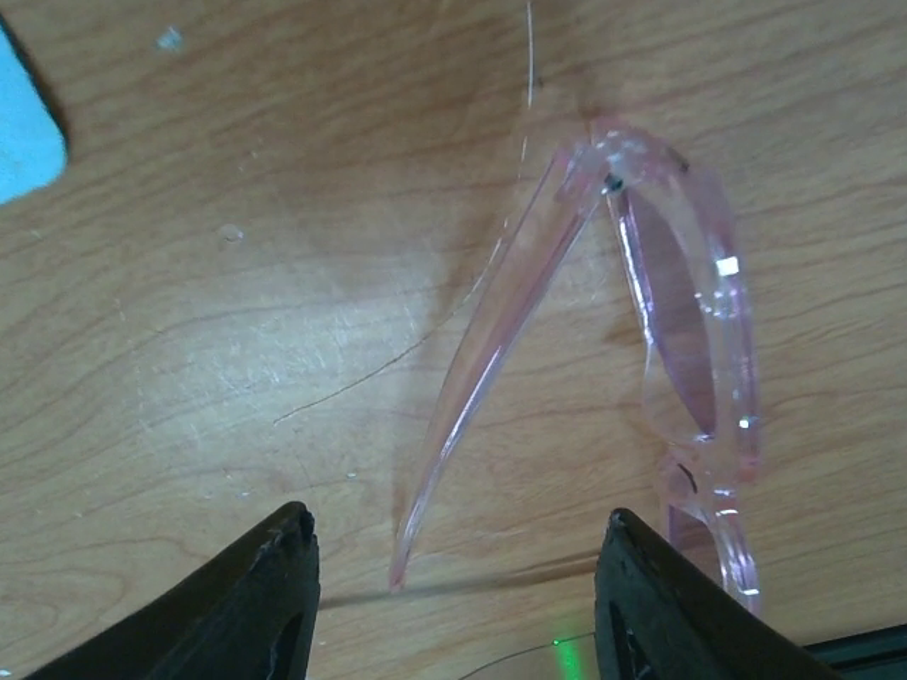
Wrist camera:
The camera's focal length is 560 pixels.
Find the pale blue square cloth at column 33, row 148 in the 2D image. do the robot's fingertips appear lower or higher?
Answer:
lower
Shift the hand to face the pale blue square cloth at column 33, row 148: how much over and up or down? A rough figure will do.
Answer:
left by 8 cm, then up by 6 cm
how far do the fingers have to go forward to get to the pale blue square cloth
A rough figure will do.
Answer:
~3 cm
